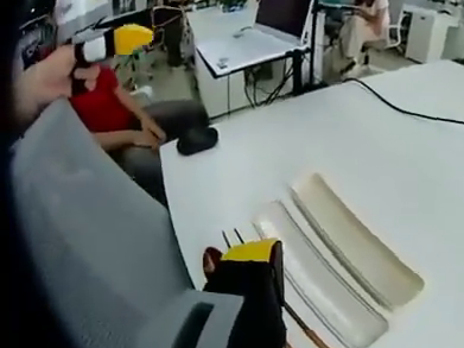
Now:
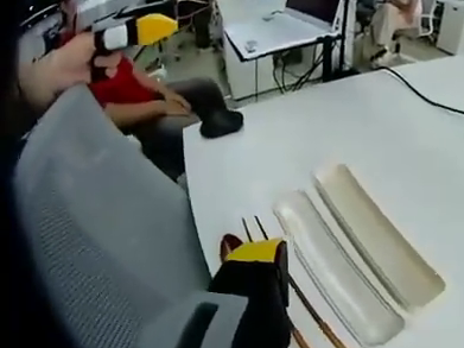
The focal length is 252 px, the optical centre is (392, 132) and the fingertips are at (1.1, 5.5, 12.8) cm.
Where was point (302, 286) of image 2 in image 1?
[285, 295]
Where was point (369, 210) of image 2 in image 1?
[345, 217]
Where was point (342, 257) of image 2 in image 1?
[321, 264]
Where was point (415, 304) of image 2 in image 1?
[397, 304]
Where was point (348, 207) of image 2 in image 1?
[324, 215]
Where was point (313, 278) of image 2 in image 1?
[295, 286]
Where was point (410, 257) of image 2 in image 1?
[388, 259]
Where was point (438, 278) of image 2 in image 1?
[417, 277]
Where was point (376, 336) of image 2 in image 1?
[362, 339]
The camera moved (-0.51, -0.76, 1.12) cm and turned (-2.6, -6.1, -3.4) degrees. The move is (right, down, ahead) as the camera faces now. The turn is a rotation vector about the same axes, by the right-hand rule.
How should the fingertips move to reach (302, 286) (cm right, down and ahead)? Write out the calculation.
In image 1: (285, 295)
Lens distortion: too large to triangulate
Estimated depth ≈ 23.9 cm
Right of the camera ≈ -10.5 cm
Down from the camera ≈ 17.9 cm
From the fingertips = (right, down, depth) - fingertips = (-10.5, 17.9, 23.9) - (1.1, 5.5, 12.8) = (-11.6, 12.4, 11.1) cm
Between the fingers? no
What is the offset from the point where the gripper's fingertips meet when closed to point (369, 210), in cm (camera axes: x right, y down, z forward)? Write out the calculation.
In image 1: (345, 217)
Lens distortion: small
With the camera's turn undone = (345, 217) rotated by (2.6, 6.1, 3.4) degrees = (368, 201)
Disparity in y = 201 - 210 = -9 px, too small to triangulate
Estimated depth ≈ 33.6 cm
Right of the camera ≈ -3.2 cm
Down from the camera ≈ 10.8 cm
From the fingertips = (right, down, depth) - fingertips = (-3.2, 10.8, 33.6) - (1.1, 5.5, 12.8) = (-4.3, 5.3, 20.8) cm
Between the fingers? no
